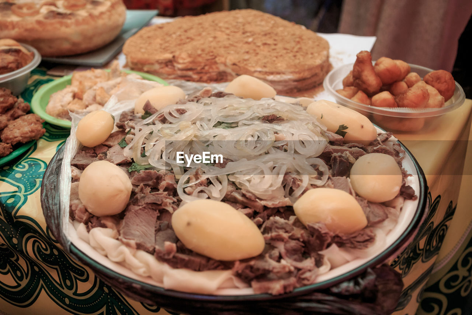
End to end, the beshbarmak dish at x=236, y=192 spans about 0.34 meters.
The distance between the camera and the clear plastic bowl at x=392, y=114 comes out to 0.53 meters.
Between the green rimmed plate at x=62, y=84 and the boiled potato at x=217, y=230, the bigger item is the green rimmed plate.
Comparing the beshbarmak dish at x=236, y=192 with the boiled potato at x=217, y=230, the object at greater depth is the beshbarmak dish.
